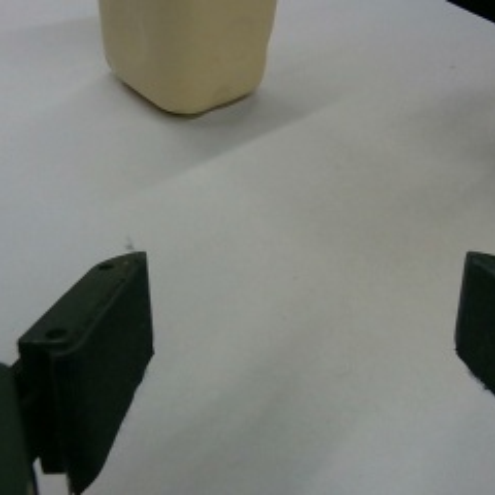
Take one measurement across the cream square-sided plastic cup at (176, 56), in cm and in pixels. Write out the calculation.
True size ≈ 9.7 cm
Edge pixels: (106, 56), (265, 56)
Size in pixels = 265 - 106 = 159 px
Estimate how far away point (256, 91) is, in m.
0.316
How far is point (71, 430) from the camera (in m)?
0.067
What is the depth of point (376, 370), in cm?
18.3
